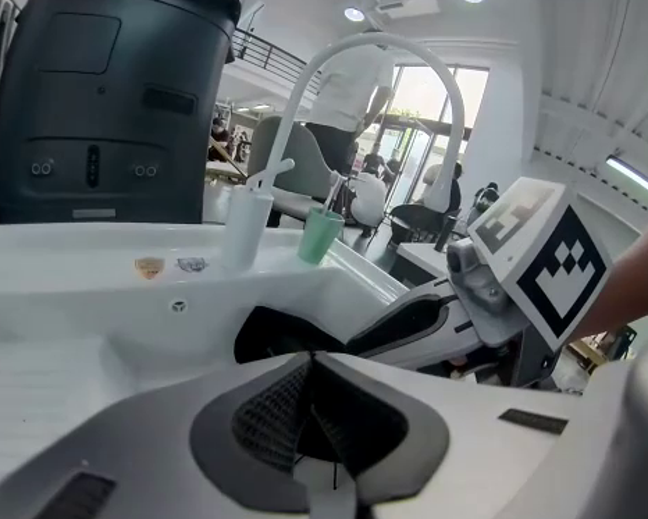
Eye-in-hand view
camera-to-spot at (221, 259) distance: 28.1 cm
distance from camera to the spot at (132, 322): 18.9 cm
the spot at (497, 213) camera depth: 12.8 cm
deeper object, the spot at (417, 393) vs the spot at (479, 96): the spot at (479, 96)
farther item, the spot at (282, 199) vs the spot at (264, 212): the spot at (282, 199)
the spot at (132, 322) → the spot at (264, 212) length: 21.7 cm
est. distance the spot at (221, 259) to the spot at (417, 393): 28.5 cm
